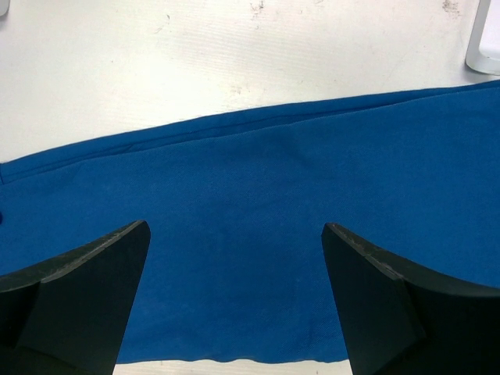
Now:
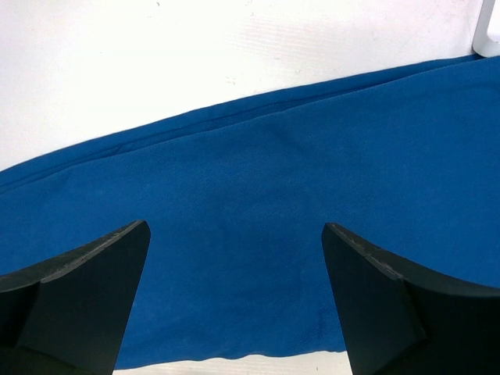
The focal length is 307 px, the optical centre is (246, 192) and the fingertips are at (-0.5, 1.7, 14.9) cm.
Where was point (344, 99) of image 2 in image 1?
[349, 117]
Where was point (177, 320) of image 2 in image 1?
[171, 319]
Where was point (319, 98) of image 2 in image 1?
[324, 114]
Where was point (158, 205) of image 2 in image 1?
[163, 204]
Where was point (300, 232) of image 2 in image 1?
[298, 242]
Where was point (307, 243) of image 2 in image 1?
[304, 253]
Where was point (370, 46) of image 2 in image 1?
[369, 59]
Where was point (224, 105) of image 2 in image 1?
[234, 114]
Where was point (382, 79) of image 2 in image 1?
[385, 101]
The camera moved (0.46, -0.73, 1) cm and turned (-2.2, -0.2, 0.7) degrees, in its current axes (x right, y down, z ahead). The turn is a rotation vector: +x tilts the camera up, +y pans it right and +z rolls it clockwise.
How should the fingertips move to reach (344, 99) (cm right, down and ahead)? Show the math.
In image 1: (349, 117)
Lens distortion: small
With the camera's turn undone = (349, 117) rotated by (2.2, 0.2, -0.7) degrees = (350, 103)
Disparity in x = 350 - 344 = 6 px, too small to triangulate
Depth by eye: about 29.5 cm
Right of the camera = (x - centre x) * depth / focal length = (344 - 246) * 29.5 / 307 = 9.4 cm
Down from the camera = (y - centre y) * depth / focal length = (99 - 192) * 29.5 / 307 = -8.9 cm
Offset = (right, down, depth) - fingertips = (9.4, -8.9, 29.5) - (-0.5, 1.7, 14.9) = (9.9, -10.6, 14.6) cm
Between the fingers? no
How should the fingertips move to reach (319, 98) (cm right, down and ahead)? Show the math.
In image 1: (324, 114)
Lens distortion: small
With the camera's turn undone = (324, 114) rotated by (2.2, 0.2, -0.7) degrees = (325, 100)
Disparity in x = 325 - 319 = 6 px, too small to triangulate
Depth by eye: about 29.8 cm
Right of the camera = (x - centre x) * depth / focal length = (319 - 246) * 29.8 / 307 = 7.1 cm
Down from the camera = (y - centre y) * depth / focal length = (98 - 192) * 29.8 / 307 = -9.1 cm
Offset = (right, down, depth) - fingertips = (7.1, -9.1, 29.8) - (-0.5, 1.7, 14.9) = (7.6, -10.8, 14.9) cm
Between the fingers? no
